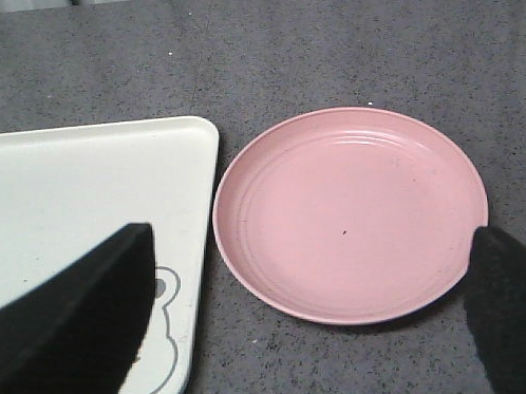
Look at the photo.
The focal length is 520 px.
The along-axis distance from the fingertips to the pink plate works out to 25.3cm.
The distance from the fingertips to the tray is 38.8cm.
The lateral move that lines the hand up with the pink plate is 2.7cm to the right.
